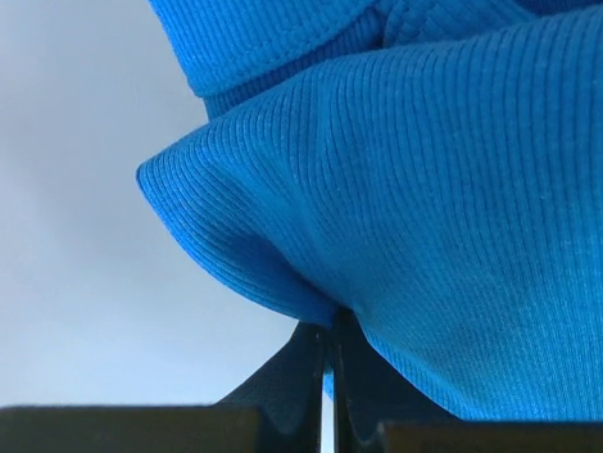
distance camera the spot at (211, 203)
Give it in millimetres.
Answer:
117 millimetres
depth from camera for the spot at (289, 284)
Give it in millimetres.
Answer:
126 millimetres
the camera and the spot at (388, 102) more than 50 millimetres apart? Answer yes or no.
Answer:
yes
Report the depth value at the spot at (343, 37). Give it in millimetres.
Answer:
111 millimetres
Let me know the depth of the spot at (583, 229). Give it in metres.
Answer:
0.091 metres
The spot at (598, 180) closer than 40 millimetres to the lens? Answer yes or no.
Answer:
no
